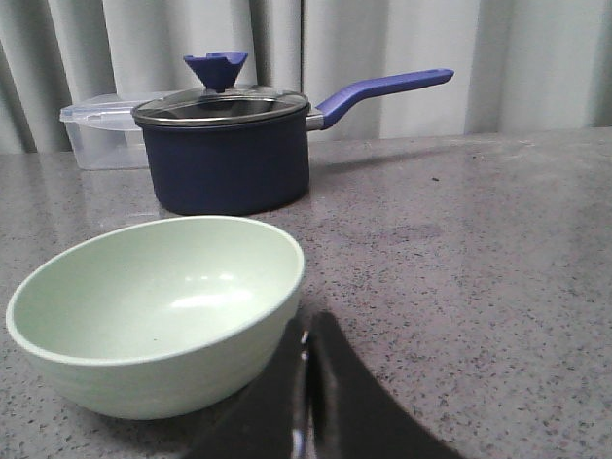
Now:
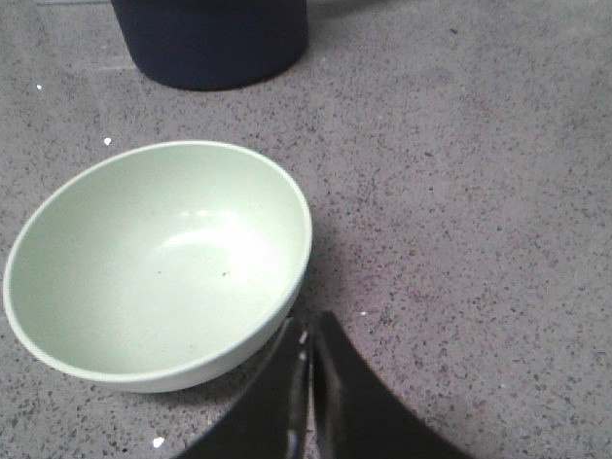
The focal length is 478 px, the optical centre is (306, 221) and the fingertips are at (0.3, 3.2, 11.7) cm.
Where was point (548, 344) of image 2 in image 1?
[553, 395]
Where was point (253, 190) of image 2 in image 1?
[254, 258]
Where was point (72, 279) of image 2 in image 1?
[70, 329]
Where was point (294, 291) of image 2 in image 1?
[289, 297]
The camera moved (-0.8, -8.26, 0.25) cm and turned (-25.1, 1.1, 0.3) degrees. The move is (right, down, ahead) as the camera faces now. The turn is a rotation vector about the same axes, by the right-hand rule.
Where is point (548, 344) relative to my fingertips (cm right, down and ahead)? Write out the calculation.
Same point in image 1: (553, 395)
Lens distortion: small
Without the rotation = (553, 395) rotated by (25.1, -1.1, -0.3) degrees = (528, 177)
Shift in y = 177 − 344 = -167 px
Pixels from centre = 177 − 221 = -44 px
Depth = (focal length × move down − pixels from centre × move ahead) / shift = (478 × (-8.26) − (-44) × 0.25) / (-167) = (-3948.28 − (-11)) / (-167) = -3937.28 / (-167) = 23.6 cm
Right of the camera ≈ 11.8 cm
Down from the camera ≈ 6.0 cm
Offset = (right, down, depth) − fingertips = (11.8, 6.0, 23.6) − (0.3, 3.2, 11.7) = (11.5, 2.8, 11.9) cm
Would closing now pinch that exact spot? no
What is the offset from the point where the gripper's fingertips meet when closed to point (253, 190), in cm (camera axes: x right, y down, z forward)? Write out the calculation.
Same point in image 1: (254, 258)
Lens distortion: small
Without the rotation = (254, 258) rotated by (25.1, -1.1, -0.3) degrees = (240, 41)
Shift in y = 41 − 190 = -149 px
Pixels from centre = 41 − 221 = -180 px
Depth = (focal length × move down − pixels from centre × move ahead) / shift = (478 × (-8.26) − (-180) × 0.25) / (-149) = (-3948.28 − (-45)) / (-149) = -3903.28 / (-149) = 26.2 cm
Right of the camera = (x − centre x) × depth / focal length = (253 − 306) × 26.2 / 478 = -2.9 cm
Down from the camera = (y − centre y) × depth / focal length = (190 − 221) × 26.2 / 478 = -1.7 cm
Offset = (right, down, depth) − fingertips = (-2.9, -1.7, 26.2) − (0.3, 3.2, 11.7) = (-3.2, -4.9, 14.5) cm
Would closing now pinch that exact spot? no
